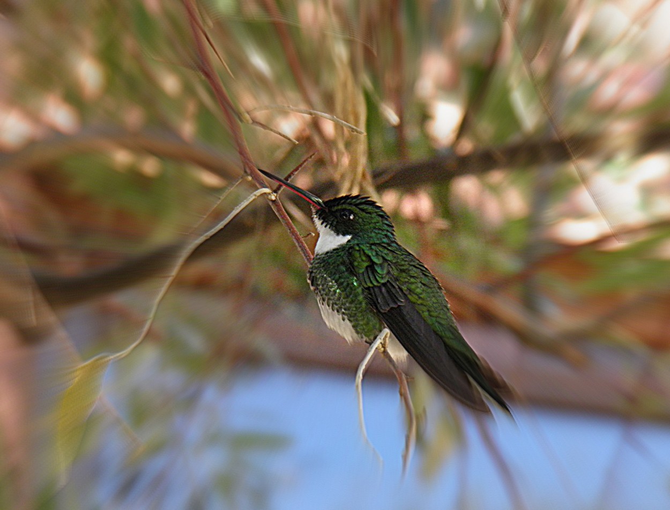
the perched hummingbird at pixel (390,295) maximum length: 4in
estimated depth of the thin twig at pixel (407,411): 10in
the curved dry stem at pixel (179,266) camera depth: 10in
